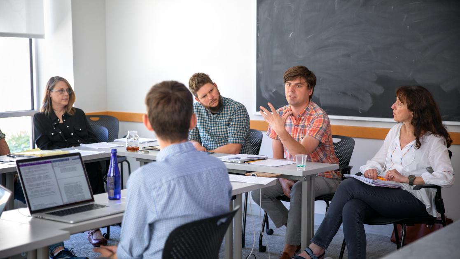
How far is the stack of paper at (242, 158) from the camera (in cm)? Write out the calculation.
Endpoints: (217, 158), (267, 158)
True size ≈ 34.6 cm
Size in the image = 267 - 217 = 50 px
Focal length ≈ 500 px
Depth = focal length · true size / size in the image = 500 · 34.6 / 50 = 346.0 cm
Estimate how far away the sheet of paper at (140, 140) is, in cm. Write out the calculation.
Endpoints: (114, 140), (156, 140)
True size ≈ 38.1 cm
Size in the image = 156 - 114 = 42 px
Depth = focal length · true size / size in the image = 500 · 38.1 / 42 = 453.6 cm
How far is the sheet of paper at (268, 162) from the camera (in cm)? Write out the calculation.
Endpoints: (247, 163), (295, 163)
True size ≈ 31.9 cm
Size in the image = 295 - 247 = 48 px
Depth = focal length · true size / size in the image = 500 · 31.9 / 48 = 332.3 cm
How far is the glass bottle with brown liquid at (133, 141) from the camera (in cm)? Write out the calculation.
Endpoints: (132, 130), (132, 151)
True size ≈ 16.8 cm
Size in the image = 151 - 130 = 21 px
Depth = focal length · true size / size in the image = 500 · 16.8 / 21 = 400.0 cm
